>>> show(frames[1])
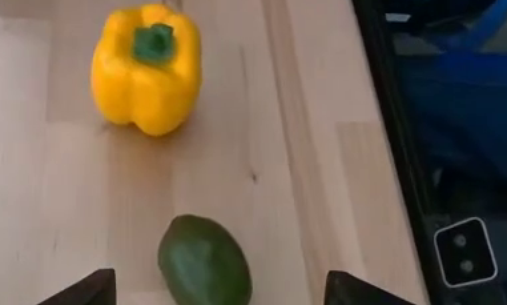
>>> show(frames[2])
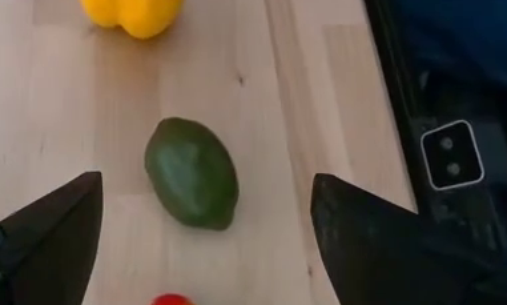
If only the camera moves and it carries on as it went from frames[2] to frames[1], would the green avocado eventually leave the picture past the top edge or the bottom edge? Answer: The bottom edge.
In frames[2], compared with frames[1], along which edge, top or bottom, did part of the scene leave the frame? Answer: Top.
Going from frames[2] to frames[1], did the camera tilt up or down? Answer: Up.
